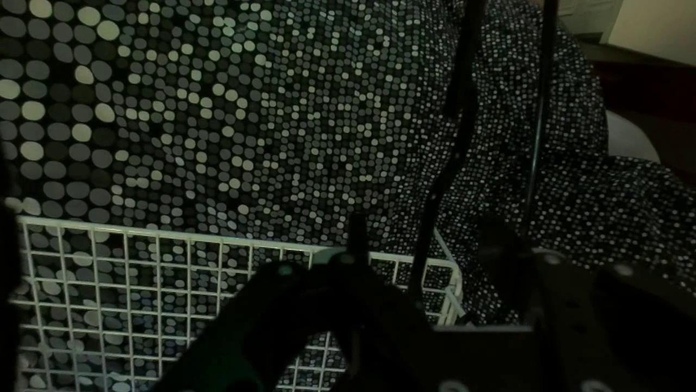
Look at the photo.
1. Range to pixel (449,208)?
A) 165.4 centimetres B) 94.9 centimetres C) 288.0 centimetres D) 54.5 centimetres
D)
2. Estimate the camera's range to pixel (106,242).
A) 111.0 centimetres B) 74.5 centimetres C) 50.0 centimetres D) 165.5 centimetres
C)
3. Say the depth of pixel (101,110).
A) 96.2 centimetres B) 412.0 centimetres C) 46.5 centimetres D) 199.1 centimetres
C)
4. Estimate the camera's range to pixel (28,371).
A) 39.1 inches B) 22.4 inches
B)
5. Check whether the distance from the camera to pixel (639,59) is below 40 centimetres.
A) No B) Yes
A)
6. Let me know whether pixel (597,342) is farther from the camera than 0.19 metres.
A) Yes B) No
B)
